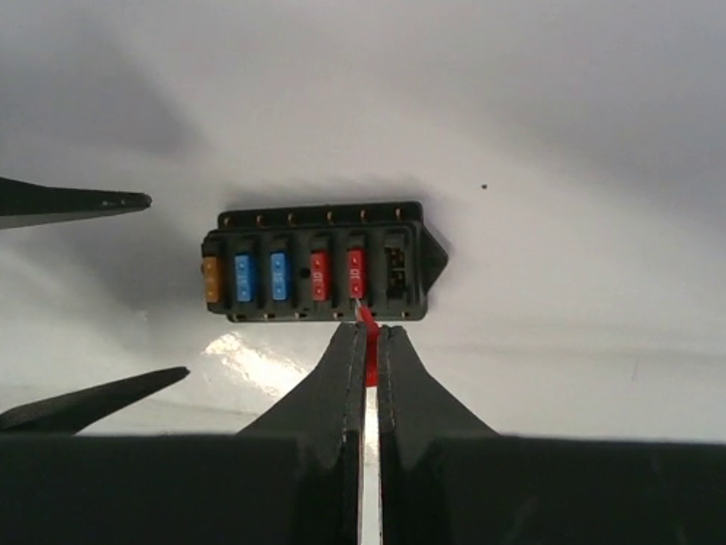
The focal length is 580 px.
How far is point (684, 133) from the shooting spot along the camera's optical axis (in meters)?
0.22

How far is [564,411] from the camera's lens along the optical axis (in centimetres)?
25.2

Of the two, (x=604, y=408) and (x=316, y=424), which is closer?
(x=316, y=424)

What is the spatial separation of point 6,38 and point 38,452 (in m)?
0.32

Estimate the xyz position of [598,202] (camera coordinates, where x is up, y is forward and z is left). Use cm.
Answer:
(2.9, 23.4, -9.8)

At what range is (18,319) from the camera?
311mm

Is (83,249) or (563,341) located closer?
(563,341)

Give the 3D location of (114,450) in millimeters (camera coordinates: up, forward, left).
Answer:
(-10, 33, 14)

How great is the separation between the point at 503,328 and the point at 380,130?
0.10m

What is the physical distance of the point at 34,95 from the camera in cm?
28.4

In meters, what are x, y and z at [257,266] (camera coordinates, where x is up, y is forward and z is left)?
(0.002, 0.240, 0.043)

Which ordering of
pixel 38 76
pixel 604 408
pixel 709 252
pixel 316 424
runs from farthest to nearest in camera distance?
pixel 38 76
pixel 604 408
pixel 709 252
pixel 316 424

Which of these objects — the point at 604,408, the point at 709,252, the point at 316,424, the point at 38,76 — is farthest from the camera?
the point at 38,76

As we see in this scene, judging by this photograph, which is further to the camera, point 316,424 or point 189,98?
point 189,98

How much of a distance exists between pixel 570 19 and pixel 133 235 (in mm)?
221

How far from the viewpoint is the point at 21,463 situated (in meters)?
0.03

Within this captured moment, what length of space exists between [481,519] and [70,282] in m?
0.31

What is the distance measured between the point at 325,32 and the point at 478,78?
0.226 ft

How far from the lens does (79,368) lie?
0.31m

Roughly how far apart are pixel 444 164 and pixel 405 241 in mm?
43

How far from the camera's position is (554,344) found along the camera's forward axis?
0.25m

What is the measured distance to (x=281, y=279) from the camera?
0.760ft

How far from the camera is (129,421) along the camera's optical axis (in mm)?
305
